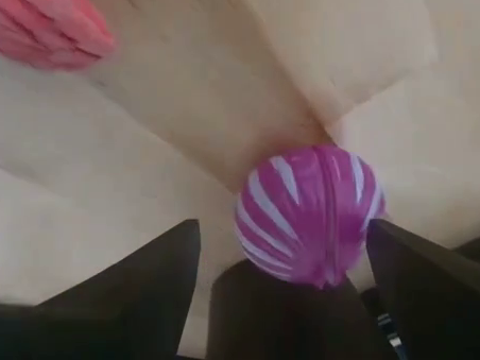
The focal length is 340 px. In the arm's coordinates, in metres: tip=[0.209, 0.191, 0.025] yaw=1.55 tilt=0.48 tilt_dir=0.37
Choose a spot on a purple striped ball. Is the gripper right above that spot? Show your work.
Purple striped ball: pixel (309, 213)
Spot straight below the gripper: (288, 230)
Gap right in the picture: about 0.005 m
Gap up in the picture: about 0.009 m
Picture right, in the arm's axes = (cos(yaw), sin(yaw)) = (cos(1.55), sin(1.55)) = (0.021, 1.000)
Picture up, in the arm's axes = (-sin(yaw), cos(yaw)) = (-1.000, 0.021)
Move = gap right * picture right + gap up * picture up = 0.005 * (0.021, 1.000) + 0.009 * (-1.000, 0.021) = (-0.009, 0.005) m
Goal = tip + move = (0.209, 0.191) + (-0.009, 0.005) = (0.200, 0.196) m
Distance to move = sqrt((-0.009)^2 + 0.005^2) = 0.010 m
Lined up (within 0.02 m)? 0.010 < 0.02, so yes
